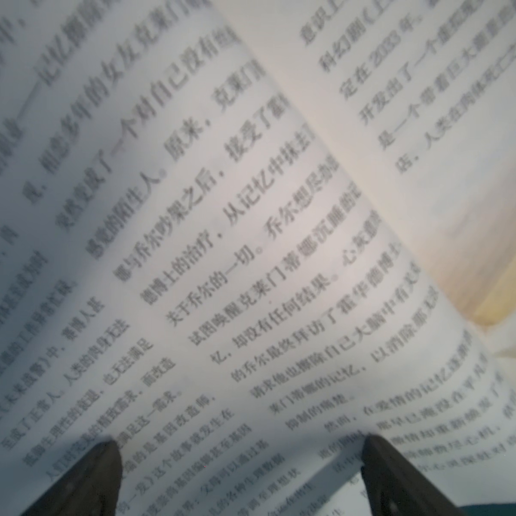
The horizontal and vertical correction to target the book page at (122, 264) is 30mm left and 56mm up.
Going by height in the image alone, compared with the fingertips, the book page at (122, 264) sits higher.
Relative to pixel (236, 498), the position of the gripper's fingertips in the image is higher.
